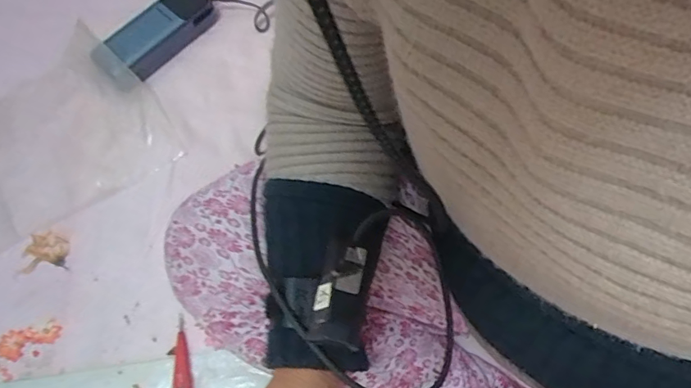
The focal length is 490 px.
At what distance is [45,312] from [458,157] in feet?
1.559

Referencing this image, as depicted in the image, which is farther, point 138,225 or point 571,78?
point 138,225

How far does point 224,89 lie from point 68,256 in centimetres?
26.2

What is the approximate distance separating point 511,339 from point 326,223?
15.1 centimetres

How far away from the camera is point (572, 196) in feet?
0.561

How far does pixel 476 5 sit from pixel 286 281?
0.223m

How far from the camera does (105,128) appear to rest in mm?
582

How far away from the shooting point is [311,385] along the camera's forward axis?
0.315 metres

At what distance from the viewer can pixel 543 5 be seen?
0.158 m

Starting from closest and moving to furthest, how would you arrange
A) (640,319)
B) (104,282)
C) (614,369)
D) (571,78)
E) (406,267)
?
(571,78) → (640,319) → (614,369) → (406,267) → (104,282)

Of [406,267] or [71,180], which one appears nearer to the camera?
[406,267]

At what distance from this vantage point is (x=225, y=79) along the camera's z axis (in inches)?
24.38

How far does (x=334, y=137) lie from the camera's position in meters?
0.364

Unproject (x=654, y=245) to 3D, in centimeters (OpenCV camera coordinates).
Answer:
(10.1, 1.7, 16.3)

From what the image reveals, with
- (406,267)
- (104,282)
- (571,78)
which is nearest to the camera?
(571,78)

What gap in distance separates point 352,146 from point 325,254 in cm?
8.2

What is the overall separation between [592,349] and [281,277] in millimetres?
204

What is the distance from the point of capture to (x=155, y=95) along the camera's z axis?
0.593 meters

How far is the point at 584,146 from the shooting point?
0.160m

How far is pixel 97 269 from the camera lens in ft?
1.694

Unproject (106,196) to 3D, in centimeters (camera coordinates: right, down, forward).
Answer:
(-26.8, 0.4, 54.8)

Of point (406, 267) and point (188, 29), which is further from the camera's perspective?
point (188, 29)

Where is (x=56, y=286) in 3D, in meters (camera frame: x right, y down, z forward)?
(-0.302, 0.098, 0.507)
